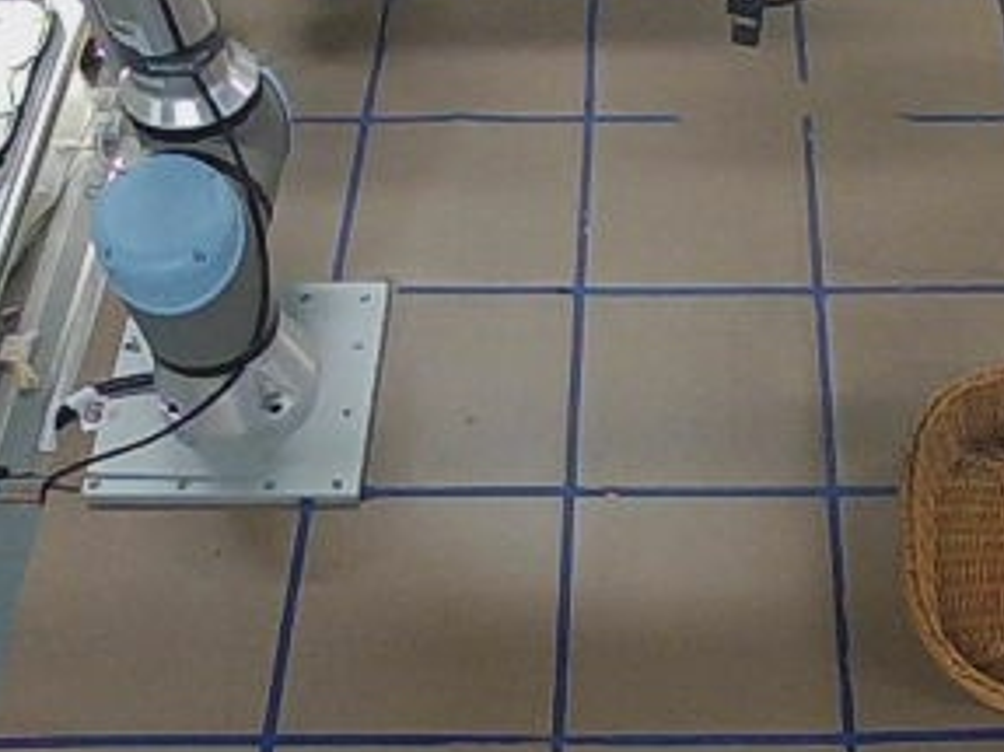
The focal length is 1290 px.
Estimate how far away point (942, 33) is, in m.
1.496
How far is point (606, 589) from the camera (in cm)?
113.3
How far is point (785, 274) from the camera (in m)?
1.313
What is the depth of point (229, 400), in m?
1.144
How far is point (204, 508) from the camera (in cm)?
117.7
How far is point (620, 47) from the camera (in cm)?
147.4
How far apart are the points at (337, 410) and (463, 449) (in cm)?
12.5
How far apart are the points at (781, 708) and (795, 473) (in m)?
0.233
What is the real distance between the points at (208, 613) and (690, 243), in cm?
60.1
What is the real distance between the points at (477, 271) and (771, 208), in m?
0.314
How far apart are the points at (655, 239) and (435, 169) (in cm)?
25.7
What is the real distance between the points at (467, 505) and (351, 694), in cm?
20.3
